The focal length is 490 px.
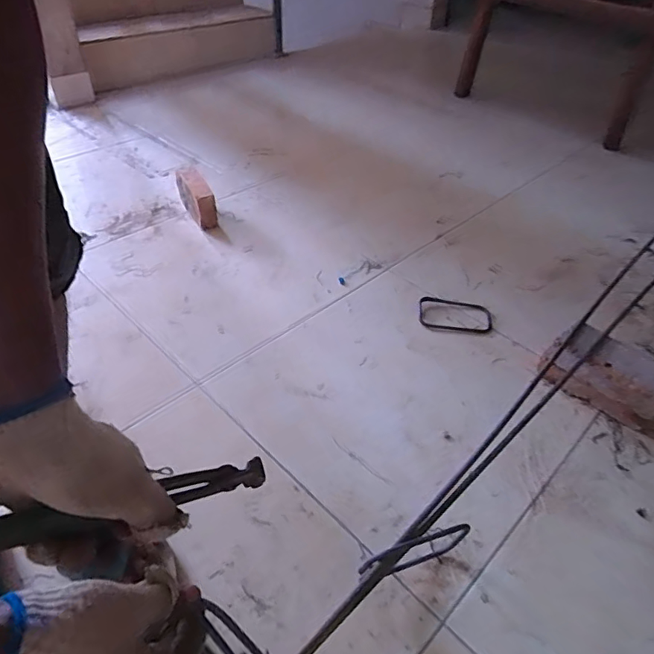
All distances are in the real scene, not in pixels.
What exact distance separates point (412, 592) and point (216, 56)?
212.4 cm

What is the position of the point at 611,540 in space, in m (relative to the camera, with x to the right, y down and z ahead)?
(0.380, 0.285, 0.656)

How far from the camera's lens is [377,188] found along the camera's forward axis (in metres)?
1.583

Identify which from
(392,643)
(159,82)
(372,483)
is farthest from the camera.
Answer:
(159,82)

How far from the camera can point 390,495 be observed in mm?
689

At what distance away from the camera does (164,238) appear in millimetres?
1153

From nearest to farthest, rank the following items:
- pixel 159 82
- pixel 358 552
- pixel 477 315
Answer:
pixel 358 552 → pixel 477 315 → pixel 159 82

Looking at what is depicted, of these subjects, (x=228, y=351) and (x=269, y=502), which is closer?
(x=269, y=502)

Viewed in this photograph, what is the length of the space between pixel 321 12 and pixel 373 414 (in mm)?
1800

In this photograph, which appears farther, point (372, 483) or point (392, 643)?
point (372, 483)

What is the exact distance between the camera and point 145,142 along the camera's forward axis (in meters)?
1.497

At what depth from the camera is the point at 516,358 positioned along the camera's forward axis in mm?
906

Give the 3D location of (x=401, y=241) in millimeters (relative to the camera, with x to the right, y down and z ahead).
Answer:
(196, -226, 1303)

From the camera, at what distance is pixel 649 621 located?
578 mm

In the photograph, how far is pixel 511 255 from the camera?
1179mm

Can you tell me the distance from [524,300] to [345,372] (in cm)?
41.7

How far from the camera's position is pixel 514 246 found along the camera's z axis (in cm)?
125.5

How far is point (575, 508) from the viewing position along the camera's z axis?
0.691 m

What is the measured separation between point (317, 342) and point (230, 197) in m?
0.565

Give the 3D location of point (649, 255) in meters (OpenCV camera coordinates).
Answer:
(0.810, -0.179, 1.236)

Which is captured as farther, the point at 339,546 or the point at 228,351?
the point at 228,351

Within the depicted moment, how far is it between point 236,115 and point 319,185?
21.40 inches

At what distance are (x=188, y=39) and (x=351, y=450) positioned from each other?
77.04 inches
